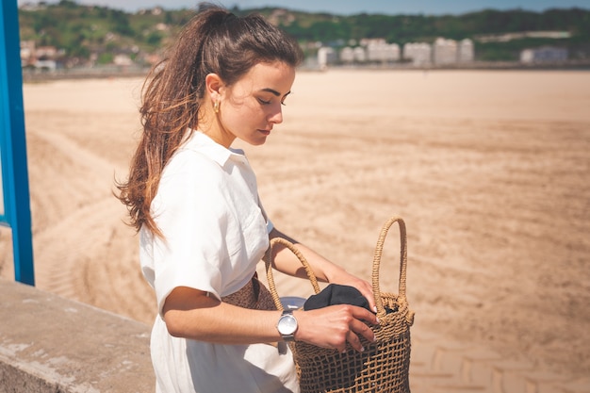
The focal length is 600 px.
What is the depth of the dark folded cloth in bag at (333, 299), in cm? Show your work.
Opposite edges: (303, 304), (369, 305)
Real size ≈ 16.5 cm
Size in pixels = √((369 - 303)² + (305 - 304)²) = 66 px
Distance from the camera = focal length · real size / size in pixels = 600 · 16.5 / 66 = 150.0 cm
